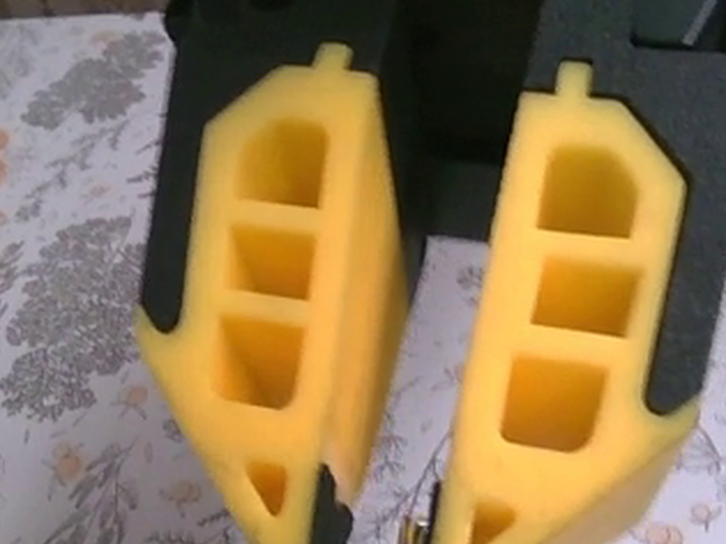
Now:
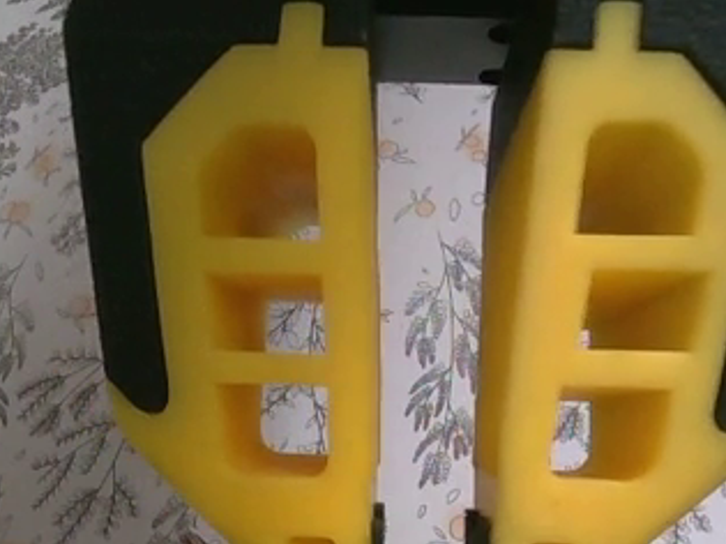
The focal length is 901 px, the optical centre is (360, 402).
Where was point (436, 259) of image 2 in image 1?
hidden
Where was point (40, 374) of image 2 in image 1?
out of view
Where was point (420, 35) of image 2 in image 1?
moved
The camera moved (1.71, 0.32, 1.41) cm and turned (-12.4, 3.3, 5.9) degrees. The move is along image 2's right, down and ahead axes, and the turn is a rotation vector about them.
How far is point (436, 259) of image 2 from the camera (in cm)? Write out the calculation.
Same point in image 1: hidden, so can't triangulate
Depth ≈ 36.5 cm
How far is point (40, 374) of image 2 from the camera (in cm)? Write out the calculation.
Same point in image 1: out of view, so can't triangulate
Depth ≈ 36.9 cm
